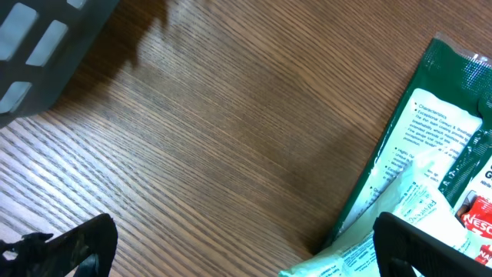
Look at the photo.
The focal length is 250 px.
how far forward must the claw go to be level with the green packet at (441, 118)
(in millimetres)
95 millimetres.
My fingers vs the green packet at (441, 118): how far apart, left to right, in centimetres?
Right: 14.0 centimetres.
